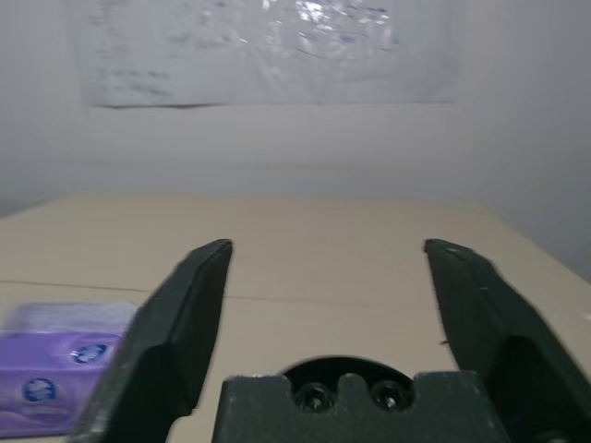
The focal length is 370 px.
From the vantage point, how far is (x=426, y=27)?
3.471 ft

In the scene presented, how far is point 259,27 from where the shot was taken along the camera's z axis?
1101 millimetres

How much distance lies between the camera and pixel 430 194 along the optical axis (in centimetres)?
121.9

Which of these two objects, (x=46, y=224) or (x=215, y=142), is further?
(x=215, y=142)

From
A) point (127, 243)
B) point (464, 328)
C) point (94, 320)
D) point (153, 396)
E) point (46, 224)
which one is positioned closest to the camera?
point (153, 396)

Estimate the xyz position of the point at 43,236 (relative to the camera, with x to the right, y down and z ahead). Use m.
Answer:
(-0.548, 0.034, 0.804)

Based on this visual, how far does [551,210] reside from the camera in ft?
4.121

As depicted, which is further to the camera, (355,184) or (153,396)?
(355,184)

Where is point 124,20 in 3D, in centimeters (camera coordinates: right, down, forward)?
(-52.8, -63.4, 114.6)

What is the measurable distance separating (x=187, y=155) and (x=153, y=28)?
0.405 metres

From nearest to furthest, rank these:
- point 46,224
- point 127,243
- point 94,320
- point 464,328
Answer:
point 464,328, point 94,320, point 127,243, point 46,224

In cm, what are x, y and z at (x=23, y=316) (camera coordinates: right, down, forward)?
(-24.4, 8.6, 33.0)

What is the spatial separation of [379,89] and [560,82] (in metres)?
0.528

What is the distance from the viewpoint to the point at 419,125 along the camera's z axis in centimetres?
114.6

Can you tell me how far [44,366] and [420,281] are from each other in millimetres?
477

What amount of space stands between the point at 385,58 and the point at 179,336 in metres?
1.177

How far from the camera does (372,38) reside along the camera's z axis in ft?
3.540

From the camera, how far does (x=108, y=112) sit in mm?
1245

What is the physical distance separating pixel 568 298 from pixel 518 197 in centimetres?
83.2

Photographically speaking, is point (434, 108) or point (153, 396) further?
point (434, 108)

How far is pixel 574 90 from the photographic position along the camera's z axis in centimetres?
108.6

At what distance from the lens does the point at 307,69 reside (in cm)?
112.2

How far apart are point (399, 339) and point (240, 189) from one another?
0.930 metres
